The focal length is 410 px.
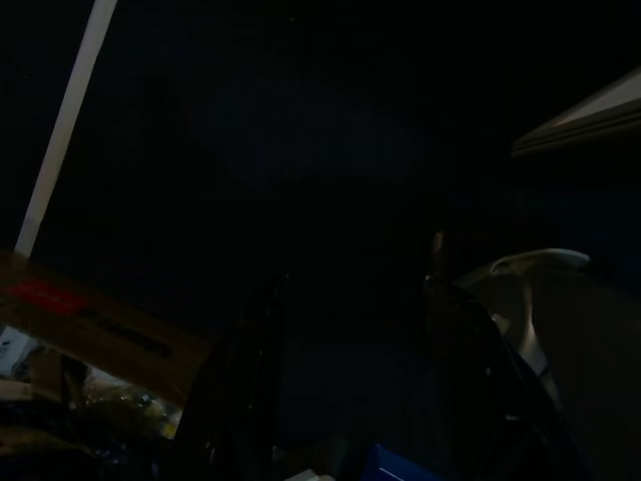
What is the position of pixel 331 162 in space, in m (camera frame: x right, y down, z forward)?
(0.012, -0.134, 0.715)

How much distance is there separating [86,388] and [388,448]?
0.55 metres

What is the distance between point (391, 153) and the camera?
710 mm

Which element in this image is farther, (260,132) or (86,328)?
(260,132)

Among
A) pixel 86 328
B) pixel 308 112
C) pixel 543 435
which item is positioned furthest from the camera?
pixel 308 112

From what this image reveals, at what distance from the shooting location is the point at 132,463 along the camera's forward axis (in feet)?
1.75

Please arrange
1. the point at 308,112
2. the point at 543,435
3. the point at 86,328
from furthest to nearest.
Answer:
the point at 308,112
the point at 86,328
the point at 543,435

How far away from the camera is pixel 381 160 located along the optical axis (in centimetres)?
71.2

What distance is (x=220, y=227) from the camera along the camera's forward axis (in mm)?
737

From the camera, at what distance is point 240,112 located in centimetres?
71.1

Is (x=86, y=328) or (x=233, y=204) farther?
(x=233, y=204)

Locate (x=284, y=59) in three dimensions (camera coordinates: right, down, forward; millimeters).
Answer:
(-67, -308, 698)

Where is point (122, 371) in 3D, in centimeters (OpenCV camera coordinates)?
(-24.3, 15.9, 49.1)

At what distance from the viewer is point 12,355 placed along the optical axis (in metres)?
0.54

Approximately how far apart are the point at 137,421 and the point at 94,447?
0.08 metres

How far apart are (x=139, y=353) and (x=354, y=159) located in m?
0.45

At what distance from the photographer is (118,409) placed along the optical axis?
0.59m

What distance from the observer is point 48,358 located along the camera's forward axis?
0.58m

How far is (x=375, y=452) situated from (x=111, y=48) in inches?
34.39

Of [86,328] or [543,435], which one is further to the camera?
[86,328]

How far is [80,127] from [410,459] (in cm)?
87.1

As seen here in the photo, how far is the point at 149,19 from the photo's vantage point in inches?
27.78

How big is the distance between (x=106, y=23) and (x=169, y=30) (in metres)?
0.10
